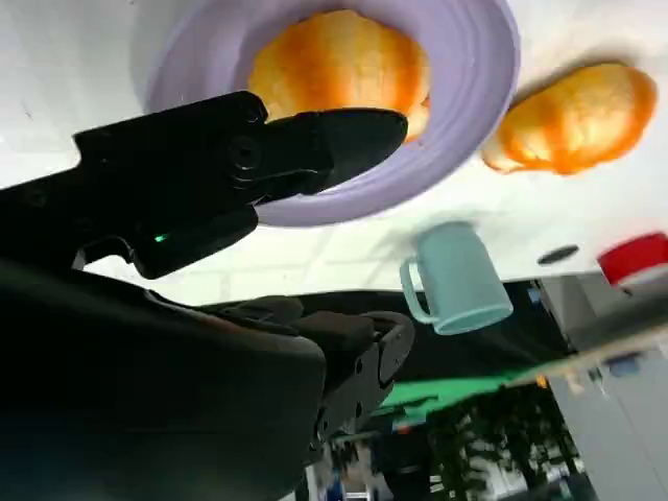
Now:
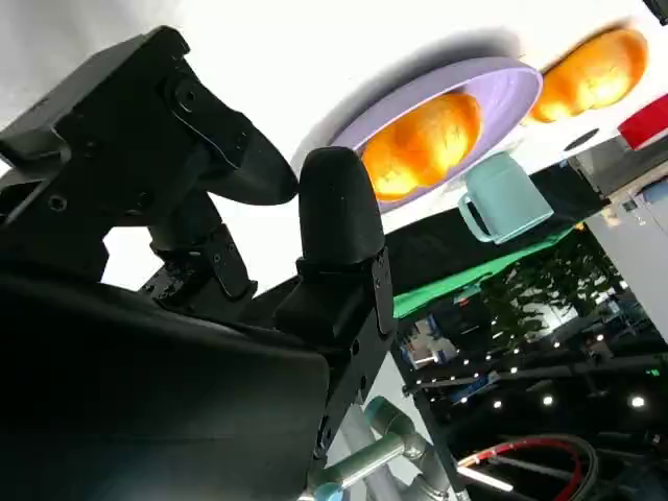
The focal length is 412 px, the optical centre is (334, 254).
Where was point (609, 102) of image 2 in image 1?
[600, 150]
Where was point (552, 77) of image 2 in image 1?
[534, 101]
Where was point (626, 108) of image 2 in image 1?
[611, 230]
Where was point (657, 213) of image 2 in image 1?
[620, 391]
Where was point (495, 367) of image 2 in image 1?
out of view
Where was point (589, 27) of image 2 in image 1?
[589, 37]
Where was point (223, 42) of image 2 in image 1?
out of view
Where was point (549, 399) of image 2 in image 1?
out of view
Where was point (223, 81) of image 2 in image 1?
out of view
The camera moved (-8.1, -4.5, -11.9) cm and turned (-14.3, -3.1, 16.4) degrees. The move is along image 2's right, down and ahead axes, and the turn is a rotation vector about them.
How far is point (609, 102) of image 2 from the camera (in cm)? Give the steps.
Same point in image 1: (600, 150)
Lens distortion: small
Corrected for the turn = (600, 150) rotated by (14.3, 3.1, -16.4) degrees = (607, -66)
Disparity in y = -66 - 102 = -168 px
Pixels from centre = -66 - 254 = -320 px
Depth = (focal length * move down - pixels from centre * move ahead) / disparity = (412 * (-4.5) - (-320) * (-11.9)) / (-168) = (-1854 - 3808) / (-168) = -5662 / (-168) = 33.7 cm
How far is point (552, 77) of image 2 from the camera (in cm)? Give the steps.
Same point in image 1: (534, 101)
Lens distortion: small
Corrected for the turn = (534, 101) rotated by (14.3, 3.1, -16.4) degrees = (519, -104)
Disparity in y = -104 - 77 = -181 px
Pixels from centre = -104 - 254 = -358 px
Depth = (focal length * move down - pixels from centre * move ahead) / disparity = (412 * (-4.5) - (-358) * (-11.9)) / (-181) = (-1854 - 4260.2) / (-181) = -6114.2 / (-181) = 33.8 cm
